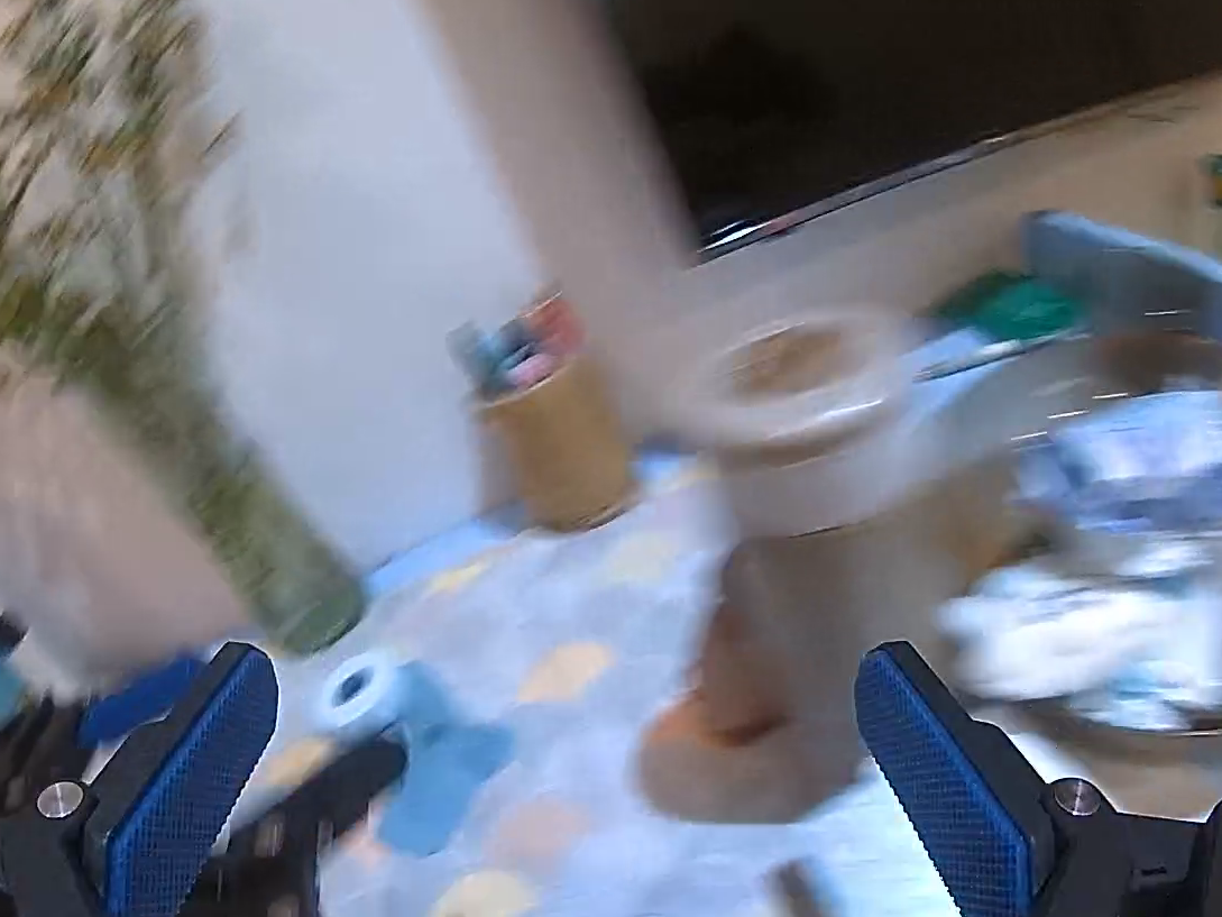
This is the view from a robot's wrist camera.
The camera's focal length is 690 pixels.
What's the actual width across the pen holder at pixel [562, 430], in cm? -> 8.4 cm.
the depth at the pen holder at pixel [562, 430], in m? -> 0.463 m.
